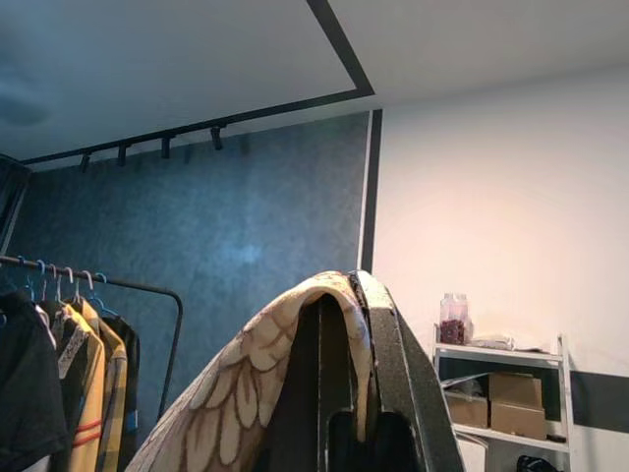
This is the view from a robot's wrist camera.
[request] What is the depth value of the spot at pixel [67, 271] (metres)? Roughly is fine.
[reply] Seen from the camera, the spot at pixel [67, 271] lies at a depth of 0.94 metres.
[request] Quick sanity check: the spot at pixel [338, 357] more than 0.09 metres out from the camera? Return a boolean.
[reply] false
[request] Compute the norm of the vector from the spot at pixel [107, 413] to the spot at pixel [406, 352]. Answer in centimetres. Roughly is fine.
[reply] The spot at pixel [406, 352] lies at a distance from the spot at pixel [107, 413] of about 98 centimetres.
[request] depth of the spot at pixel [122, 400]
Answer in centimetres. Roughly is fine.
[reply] Relative to the camera, the spot at pixel [122, 400] sits at a depth of 88 centimetres.
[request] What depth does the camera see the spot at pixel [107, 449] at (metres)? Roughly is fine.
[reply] Looking through the camera, the spot at pixel [107, 449] is about 0.84 metres away.
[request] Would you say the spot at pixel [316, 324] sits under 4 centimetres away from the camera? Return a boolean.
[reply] false
